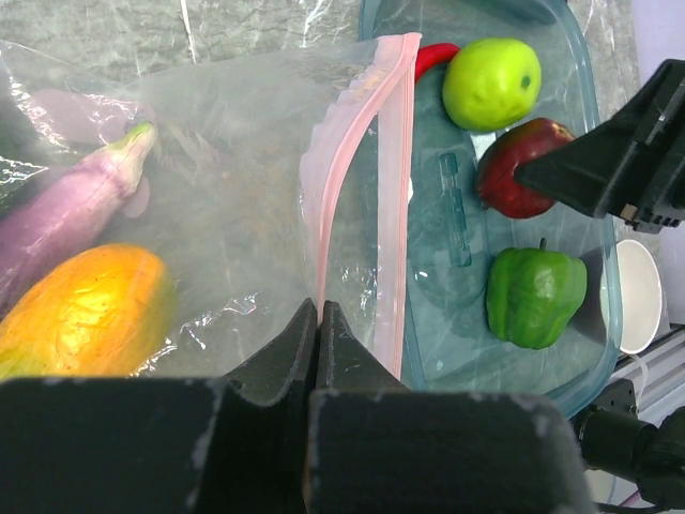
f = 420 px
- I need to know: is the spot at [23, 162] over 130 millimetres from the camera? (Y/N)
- Y
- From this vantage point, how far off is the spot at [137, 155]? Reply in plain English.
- By my estimate, the spot at [137, 155] is 256 millimetres from the camera.
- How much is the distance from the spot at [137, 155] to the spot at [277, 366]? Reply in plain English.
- Straight-line distance, the spot at [137, 155] to the spot at [277, 366]: 221 millimetres.
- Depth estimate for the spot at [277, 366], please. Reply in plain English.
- In camera coordinates, the spot at [277, 366] has a depth of 86 millimetres.
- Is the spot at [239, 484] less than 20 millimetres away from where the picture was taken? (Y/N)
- N
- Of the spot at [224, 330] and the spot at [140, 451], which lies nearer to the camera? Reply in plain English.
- Between the spot at [224, 330] and the spot at [140, 451], the one that comes first in depth is the spot at [140, 451].
